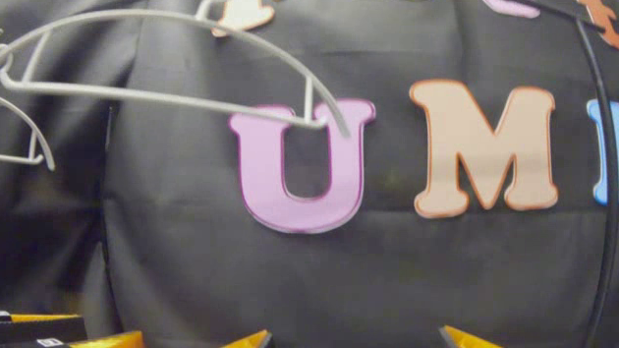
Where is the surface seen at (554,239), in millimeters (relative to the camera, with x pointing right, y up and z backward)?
(533, -150, -518)

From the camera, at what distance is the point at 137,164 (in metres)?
0.626

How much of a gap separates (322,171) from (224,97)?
29.9 centimetres

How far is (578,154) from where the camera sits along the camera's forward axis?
536 millimetres

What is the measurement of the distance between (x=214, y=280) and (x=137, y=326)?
26.0 cm

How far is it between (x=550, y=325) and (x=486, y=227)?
0.336 metres

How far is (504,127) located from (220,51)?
0.680m

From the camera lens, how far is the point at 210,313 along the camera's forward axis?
0.594 m

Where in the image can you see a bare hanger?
(155,56)

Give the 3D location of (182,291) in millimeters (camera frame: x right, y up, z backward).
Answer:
(-291, -282, -609)

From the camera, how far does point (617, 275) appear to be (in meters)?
0.456

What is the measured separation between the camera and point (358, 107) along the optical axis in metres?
0.616

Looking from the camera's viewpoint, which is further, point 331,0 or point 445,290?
point 331,0

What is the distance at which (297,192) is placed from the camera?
62.9 centimetres

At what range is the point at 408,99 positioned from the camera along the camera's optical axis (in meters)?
0.599

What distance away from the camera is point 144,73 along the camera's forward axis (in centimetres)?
66.5

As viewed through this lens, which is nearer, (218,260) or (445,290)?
(445,290)
